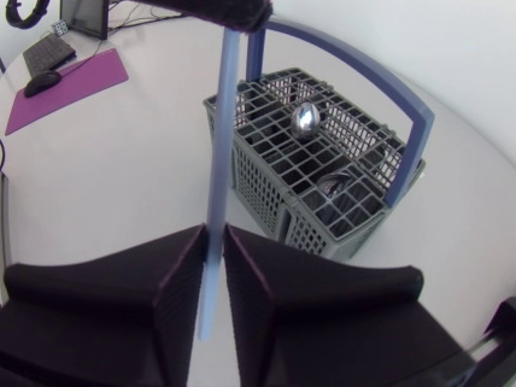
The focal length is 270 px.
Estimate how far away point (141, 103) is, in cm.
53.7
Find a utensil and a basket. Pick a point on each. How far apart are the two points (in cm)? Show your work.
Utensil: at (305, 118), depth ≈ 24.9 cm
Basket: at (323, 224), depth ≈ 19.1 cm
Offset in the image plane ≈ 8.8 cm
Depth offset = 24.9 - 19.1 = 5.8 cm
Straight-line distance = sqrt(offset in the image plane^2 + depth offset^2) = sqrt(8.8^2 + 5.8^2) = 10.5 cm
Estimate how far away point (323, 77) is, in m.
0.552
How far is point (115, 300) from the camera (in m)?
0.039
